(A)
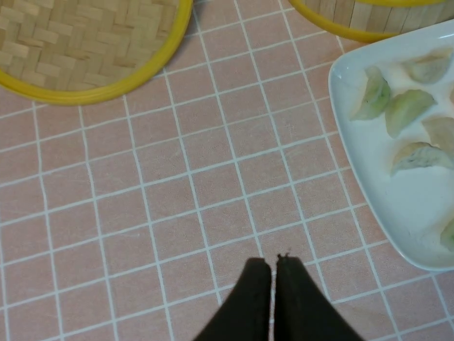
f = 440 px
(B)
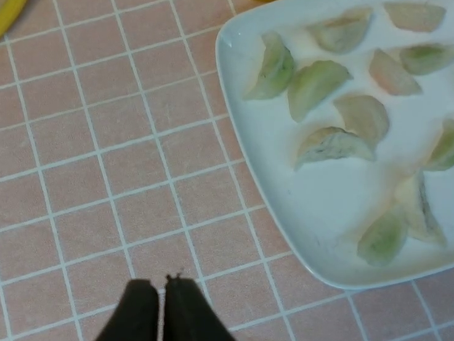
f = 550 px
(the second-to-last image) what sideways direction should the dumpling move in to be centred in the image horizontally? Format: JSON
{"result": "left"}
